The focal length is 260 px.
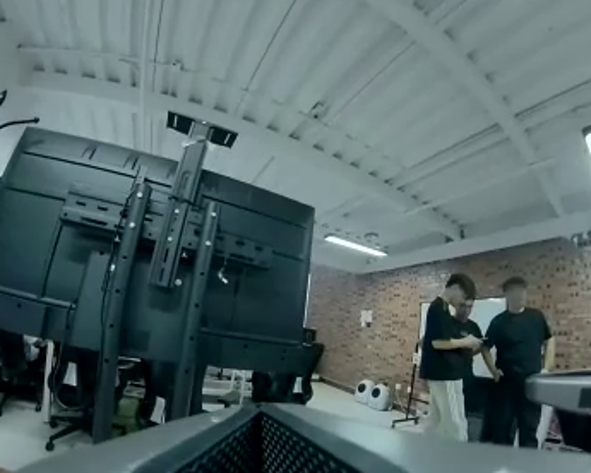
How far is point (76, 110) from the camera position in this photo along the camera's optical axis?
1925mm

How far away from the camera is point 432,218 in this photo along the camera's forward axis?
330.4cm

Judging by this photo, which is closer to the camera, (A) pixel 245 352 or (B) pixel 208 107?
(A) pixel 245 352

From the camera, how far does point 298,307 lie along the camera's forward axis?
3.122 feet

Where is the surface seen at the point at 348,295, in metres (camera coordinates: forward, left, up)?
(5.128, -1.089, -1.167)

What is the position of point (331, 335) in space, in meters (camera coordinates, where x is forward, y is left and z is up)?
(5.077, -0.782, -1.998)

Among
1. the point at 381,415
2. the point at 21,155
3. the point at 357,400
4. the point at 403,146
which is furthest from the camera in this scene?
the point at 357,400

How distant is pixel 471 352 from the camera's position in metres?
1.838

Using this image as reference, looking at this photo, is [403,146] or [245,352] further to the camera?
[403,146]

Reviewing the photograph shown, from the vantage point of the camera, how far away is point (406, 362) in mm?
3528

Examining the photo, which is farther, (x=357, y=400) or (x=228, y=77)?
(x=357, y=400)

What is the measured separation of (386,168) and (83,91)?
290.9cm

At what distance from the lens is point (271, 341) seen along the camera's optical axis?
84.4cm

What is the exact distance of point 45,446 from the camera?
0.886 metres

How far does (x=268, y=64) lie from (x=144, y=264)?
170.1 centimetres

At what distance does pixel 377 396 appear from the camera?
339.8 centimetres

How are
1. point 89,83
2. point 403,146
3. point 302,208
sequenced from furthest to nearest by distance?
1. point 403,146
2. point 89,83
3. point 302,208

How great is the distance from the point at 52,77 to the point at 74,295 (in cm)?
224.3

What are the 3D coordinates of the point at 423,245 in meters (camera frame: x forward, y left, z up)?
(4.100, -2.084, -0.110)

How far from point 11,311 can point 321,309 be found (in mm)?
5576

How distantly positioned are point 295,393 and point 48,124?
3.873 meters

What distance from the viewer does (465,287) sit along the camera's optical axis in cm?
200.9

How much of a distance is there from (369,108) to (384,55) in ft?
1.598
